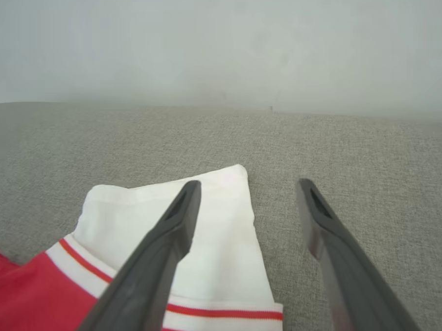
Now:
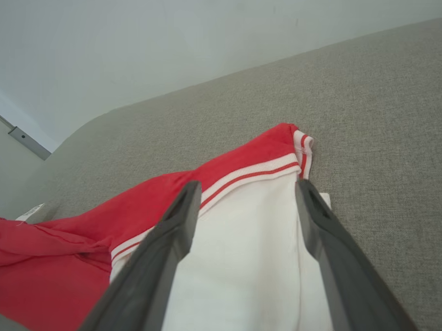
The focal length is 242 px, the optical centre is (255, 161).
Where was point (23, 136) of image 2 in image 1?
out of view
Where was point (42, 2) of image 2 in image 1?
out of view
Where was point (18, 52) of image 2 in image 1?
out of view
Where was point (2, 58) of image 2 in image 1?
out of view
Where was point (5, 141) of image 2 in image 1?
out of view
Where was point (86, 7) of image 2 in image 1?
out of view
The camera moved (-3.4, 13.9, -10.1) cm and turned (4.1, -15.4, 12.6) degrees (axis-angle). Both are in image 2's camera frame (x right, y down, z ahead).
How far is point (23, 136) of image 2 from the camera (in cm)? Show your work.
Match in image 1: out of view, so can't triangulate
Depth ≈ 75.4 cm
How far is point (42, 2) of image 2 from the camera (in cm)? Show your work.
Match in image 1: out of view, so can't triangulate
Depth ≈ 47.3 cm
